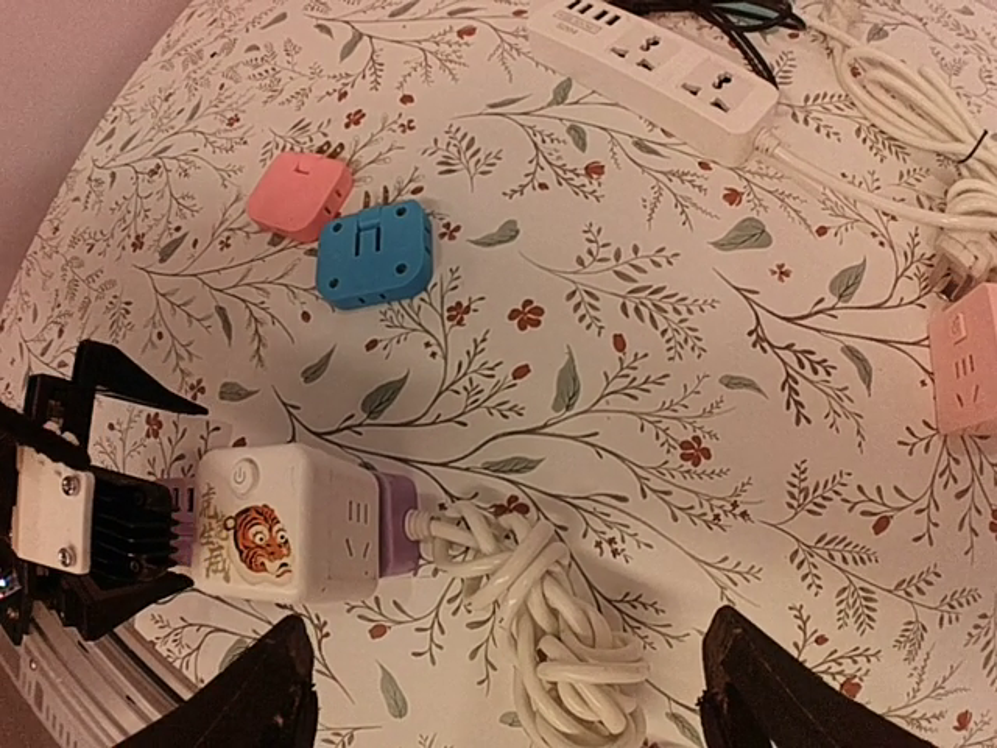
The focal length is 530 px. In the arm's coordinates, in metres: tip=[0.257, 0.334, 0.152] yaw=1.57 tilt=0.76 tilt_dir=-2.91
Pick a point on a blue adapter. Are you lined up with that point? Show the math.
Blue adapter: at (374, 254)
Where the gripper would land, going straight down: (571, 582)
Offset right in the picture ≈ -0.095 m
Offset up in the picture ≈ 0.165 m
Picture right, in the arm's axes = (cos(yaw), sin(yaw)) = (cos(1.57), sin(1.57)) = (0.001, 1.000)
Picture up, in the arm's axes = (-sin(yaw), cos(yaw)) = (-1.000, 0.001)
Move = offset right · picture right + offset up · picture up = -0.095 · (0.001, 1.000) + 0.165 · (-1.000, 0.001) = (-0.165, -0.095) m
Target = tip + move = (0.257, 0.334) + (-0.165, -0.095) = (0.092, 0.239) m
Length of the move = √((-0.165)² + (-0.095)²) = 0.190 m
Lined up (within 0.02 m)? 0.190 ≥ 0.02, so no
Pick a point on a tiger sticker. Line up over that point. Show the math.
Tiger sticker: at (257, 539)
Where the gripper would land, going straight down: (571, 582)
Offset right in the picture ≈ -0.096 m
Offset up in the picture ≈ 0.018 m
Picture right, in the arm's axes = (cos(yaw), sin(yaw)) = (cos(1.57), sin(1.57)) = (0.001, 1.000)
Picture up, in the arm's axes = (-sin(yaw), cos(yaw)) = (-1.000, 0.001)
Move = offset right · picture right + offset up · picture up = -0.096 · (0.001, 1.000) + 0.018 · (-1.000, 0.001) = (-0.018, -0.096) m
Target = tip + move = (0.257, 0.334) + (-0.018, -0.096) = (0.239, 0.238) m
Length of the move = √((-0.018)² + (-0.096)²) = 0.098 m
Lined up to begin with (within 0.02 m)? 0.098 ≥ 0.02, so no
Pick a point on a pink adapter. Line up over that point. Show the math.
Pink adapter: at (298, 195)
Where the gripper would land, going straight down: (571, 582)
Offset right in the picture ≈ -0.152 m
Offset up in the picture ≈ 0.218 m
Picture right, in the arm's axes = (cos(yaw), sin(yaw)) = (cos(1.57), sin(1.57)) = (0.001, 1.000)
Picture up, in the arm's axes = (-sin(yaw), cos(yaw)) = (-1.000, 0.001)
Move = offset right · picture right + offset up · picture up = -0.152 · (0.001, 1.000) + 0.218 · (-1.000, 0.001) = (-0.218, -0.152) m
Target = tip + move = (0.257, 0.334) + (-0.218, -0.152) = (0.039, 0.182) m
Length of the move = √((-0.218)² + (-0.152)²) = 0.266 m
Lined up to begin with (within 0.02 m)? 0.266 ≥ 0.02, so no
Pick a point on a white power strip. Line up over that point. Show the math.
White power strip: at (655, 61)
Where the gripper would land, going straight down: (571, 582)
Offset right in the picture ≈ 0.070 m
Offset up in the picture ≈ 0.262 m
Picture right, in the arm's axes = (cos(yaw), sin(yaw)) = (cos(1.57), sin(1.57)) = (0.001, 1.000)
Picture up, in the arm's axes = (-sin(yaw), cos(yaw)) = (-1.000, 0.001)
Move = offset right · picture right + offset up · picture up = 0.070 · (0.001, 1.000) + 0.262 · (-1.000, 0.001) = (-0.262, 0.070) m
Target = tip + move = (0.257, 0.334) + (-0.262, 0.070) = (-0.005, 0.404) m
Length of the move = √((-0.262)² + 0.070²) = 0.271 m
Lined up to begin with (within 0.02 m)? 0.271 ≥ 0.02, so no
